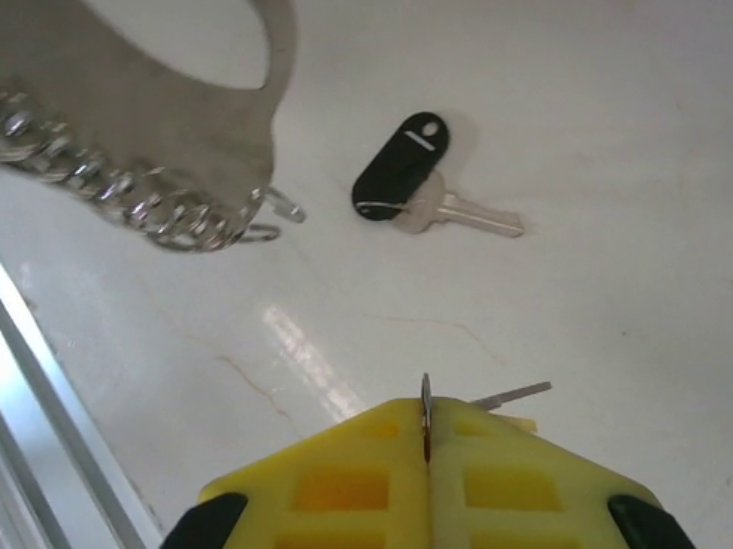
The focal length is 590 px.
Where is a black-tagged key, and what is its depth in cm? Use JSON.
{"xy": [414, 149], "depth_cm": 22.5}
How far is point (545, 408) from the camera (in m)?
0.194
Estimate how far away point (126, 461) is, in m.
0.241
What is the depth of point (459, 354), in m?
0.207
